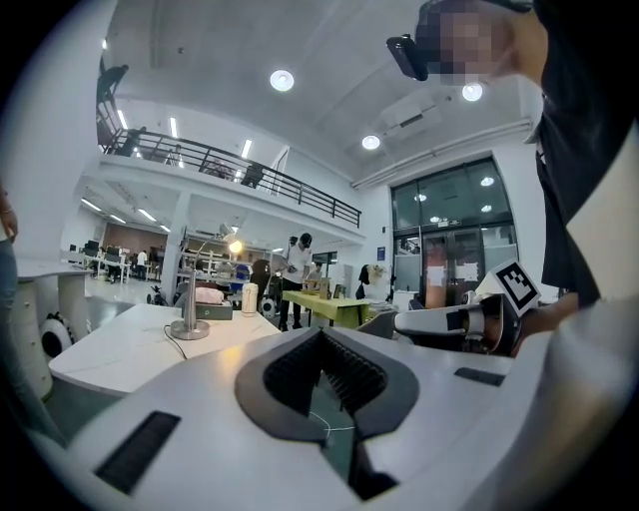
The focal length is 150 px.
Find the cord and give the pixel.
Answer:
[173,341]

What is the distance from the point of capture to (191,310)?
1.390 ft

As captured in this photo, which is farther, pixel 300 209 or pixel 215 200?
pixel 300 209

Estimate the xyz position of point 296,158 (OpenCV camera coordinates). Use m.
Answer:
(-0.712, -2.895, 4.055)

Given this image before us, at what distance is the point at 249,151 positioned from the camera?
4508mm

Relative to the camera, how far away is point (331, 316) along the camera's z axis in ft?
4.658

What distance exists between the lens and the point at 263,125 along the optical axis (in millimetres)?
3221

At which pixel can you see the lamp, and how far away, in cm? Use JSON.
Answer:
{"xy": [189, 325], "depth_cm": 40.5}

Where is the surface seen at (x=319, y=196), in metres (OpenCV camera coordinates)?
(-0.022, -1.711, 4.251)

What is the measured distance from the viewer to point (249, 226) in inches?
164.00

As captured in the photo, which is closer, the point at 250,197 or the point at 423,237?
the point at 250,197

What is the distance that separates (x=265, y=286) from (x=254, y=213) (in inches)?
84.34

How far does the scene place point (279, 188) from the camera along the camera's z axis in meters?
3.766

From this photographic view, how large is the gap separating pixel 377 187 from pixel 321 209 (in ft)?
7.655

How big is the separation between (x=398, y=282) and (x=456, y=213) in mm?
2552

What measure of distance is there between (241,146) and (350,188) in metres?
4.249

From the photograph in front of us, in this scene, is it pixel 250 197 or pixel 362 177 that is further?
pixel 362 177

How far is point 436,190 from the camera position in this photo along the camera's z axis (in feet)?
11.778

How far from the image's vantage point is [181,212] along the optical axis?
215.4cm
